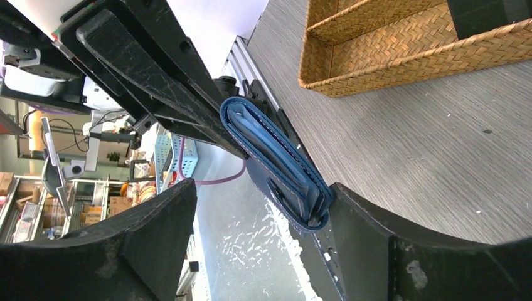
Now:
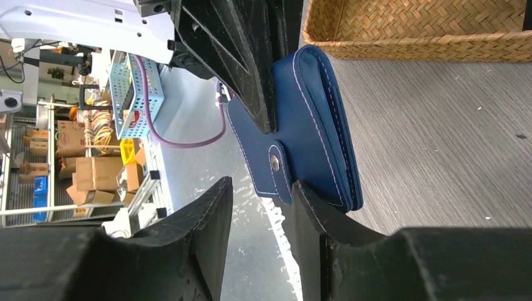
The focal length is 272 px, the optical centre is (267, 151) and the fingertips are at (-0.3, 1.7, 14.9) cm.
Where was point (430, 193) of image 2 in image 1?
[424, 198]
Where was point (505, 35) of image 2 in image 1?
[436, 49]
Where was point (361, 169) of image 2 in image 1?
[362, 188]
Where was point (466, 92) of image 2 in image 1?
[436, 104]
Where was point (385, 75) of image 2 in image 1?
[371, 103]
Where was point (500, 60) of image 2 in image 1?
[452, 72]
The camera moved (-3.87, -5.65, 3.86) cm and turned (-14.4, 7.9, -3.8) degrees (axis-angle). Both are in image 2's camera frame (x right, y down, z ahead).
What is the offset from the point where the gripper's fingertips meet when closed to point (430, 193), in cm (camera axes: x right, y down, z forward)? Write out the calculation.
In image 1: (424, 198)
Lens distortion: small
Without the rotation = (424, 198) rotated by (14.4, -7.9, 3.8) degrees = (375, 137)
Parallax in y = 137 − 193 = -56 px
Pixels from centre = 137 − 151 = -14 px
Depth = (focal length × move down − pixels from centre × move ahead) ÷ parallax = (272 × (-5.65) − (-14) × 3.86) ÷ (-56) = (-1536.8 − (-54.04)) ÷ (-56) = -1482.76 ÷ (-56) = 26.5 cm
Right of the camera ≈ 16.0 cm
Down from the camera ≈ 4.2 cm
From the fingertips = (right, down, depth) − fingertips = (16.0, 4.2, 26.5) − (-0.3, 1.7, 14.9) = (16.3, 2.5, 11.6) cm
Between the fingers? no
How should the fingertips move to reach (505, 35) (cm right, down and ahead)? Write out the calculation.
In image 1: (436, 49)
Lens distortion: small
Without the rotation = (436, 49) rotated by (14.4, -7.9, 3.8) degrees = (414, -15)
Parallax in x = 414 − 505 = -91 px
Pixels from centre = 414 − 267 = 147 px
Depth = (focal length × move right − pixels from centre × move ahead) ÷ parallax = (272 × (-3.87) − 147 × 3.86) ÷ (-91) = (-1052.64 − 567.42) ÷ (-91) = -1620.06 ÷ (-91) = 17.8 cm
Right of the camera ≈ 15.8 cm
Down from the camera ≈ -7.7 cm
From the fingertips = (right, down, depth) − fingertips = (15.8, -7.7, 17.8) − (-0.3, 1.7, 14.9) = (16.1, -9.4, 2.9) cm
Between the fingers? no
